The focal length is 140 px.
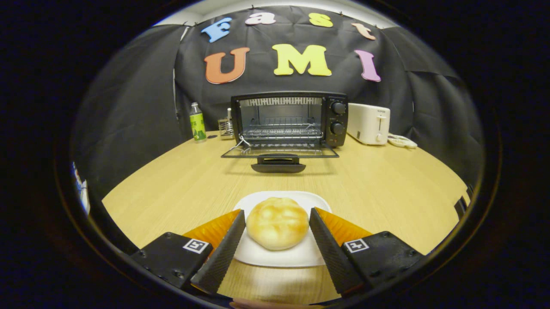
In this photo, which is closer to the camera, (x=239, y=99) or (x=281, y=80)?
(x=239, y=99)

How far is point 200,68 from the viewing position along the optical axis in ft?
2.024

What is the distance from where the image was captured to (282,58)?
61.7cm

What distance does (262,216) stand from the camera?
132 millimetres

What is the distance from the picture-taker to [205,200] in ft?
0.705

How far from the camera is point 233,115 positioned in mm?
372

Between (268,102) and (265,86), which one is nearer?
(268,102)

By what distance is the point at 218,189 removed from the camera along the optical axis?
0.249 metres

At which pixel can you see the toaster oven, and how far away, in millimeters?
[288,120], 583 millimeters

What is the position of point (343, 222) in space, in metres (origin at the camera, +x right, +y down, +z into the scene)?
(0.058, 0.064, 0.105)

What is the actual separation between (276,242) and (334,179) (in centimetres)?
20.3

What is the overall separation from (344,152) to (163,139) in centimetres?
97.1

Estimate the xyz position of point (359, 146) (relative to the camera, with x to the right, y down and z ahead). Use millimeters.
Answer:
(288, -56, 439)

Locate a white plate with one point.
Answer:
[275, 255]

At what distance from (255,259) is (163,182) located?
304mm

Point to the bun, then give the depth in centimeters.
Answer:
(277, 223), 12.4 centimeters

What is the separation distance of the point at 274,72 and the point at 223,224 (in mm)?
841

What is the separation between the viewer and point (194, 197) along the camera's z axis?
0.219 m

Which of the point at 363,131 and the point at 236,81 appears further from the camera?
the point at 236,81

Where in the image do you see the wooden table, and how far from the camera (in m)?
(386, 192), 0.206 m

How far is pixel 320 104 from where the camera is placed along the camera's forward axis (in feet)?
1.200

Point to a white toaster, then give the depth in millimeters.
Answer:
[368,124], 401 millimeters
